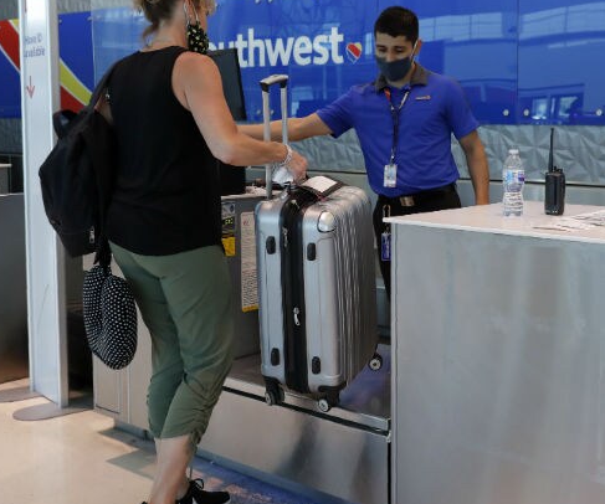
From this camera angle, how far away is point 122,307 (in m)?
2.69

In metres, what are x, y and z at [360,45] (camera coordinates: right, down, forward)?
(0.25, -0.90, 4.17)

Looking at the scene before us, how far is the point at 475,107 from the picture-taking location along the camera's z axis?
12.6ft

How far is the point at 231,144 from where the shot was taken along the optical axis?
2459mm

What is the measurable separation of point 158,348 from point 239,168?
1.11 metres

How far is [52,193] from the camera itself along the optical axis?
8.85 ft

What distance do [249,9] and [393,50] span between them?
1449mm

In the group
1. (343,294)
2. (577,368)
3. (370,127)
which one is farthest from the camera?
(370,127)

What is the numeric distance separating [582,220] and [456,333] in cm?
47

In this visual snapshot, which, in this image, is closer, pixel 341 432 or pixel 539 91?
pixel 341 432

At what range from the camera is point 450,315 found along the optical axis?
260cm

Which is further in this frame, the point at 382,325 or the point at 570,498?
the point at 382,325

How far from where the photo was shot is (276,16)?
14.7 feet

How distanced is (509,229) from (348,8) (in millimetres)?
2020

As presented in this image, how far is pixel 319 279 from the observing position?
2.73 metres

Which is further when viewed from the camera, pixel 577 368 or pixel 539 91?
pixel 539 91

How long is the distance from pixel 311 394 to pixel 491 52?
1.64 meters

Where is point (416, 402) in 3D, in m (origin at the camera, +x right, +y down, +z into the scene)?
(0.32, 0.43, 2.71)

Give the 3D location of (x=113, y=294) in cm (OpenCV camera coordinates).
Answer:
(-53, 12, 270)

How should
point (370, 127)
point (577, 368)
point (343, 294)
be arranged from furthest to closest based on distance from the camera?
point (370, 127) → point (343, 294) → point (577, 368)

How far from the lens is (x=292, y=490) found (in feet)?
10.6

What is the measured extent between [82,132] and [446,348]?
115 cm

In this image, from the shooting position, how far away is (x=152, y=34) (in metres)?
2.71
